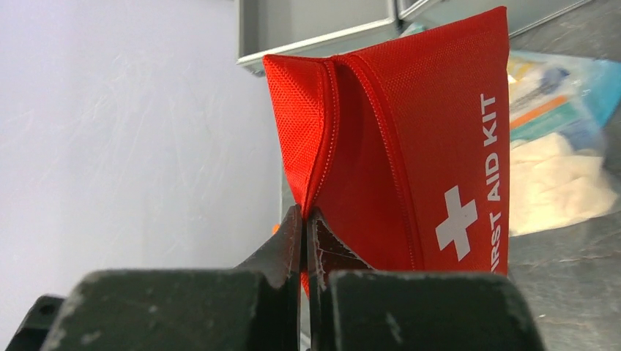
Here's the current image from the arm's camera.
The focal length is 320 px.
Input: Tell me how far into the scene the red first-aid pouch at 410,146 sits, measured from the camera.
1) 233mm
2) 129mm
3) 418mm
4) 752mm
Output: 2
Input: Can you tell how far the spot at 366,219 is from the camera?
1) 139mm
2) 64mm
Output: 1
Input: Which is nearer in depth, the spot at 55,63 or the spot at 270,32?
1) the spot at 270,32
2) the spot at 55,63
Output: 1
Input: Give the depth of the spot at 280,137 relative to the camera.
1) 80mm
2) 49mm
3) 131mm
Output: 3
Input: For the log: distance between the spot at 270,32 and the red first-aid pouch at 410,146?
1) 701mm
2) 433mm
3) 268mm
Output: 3
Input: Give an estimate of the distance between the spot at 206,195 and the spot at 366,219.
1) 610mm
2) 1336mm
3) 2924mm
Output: 1
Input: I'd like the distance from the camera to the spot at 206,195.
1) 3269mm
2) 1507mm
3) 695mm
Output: 3
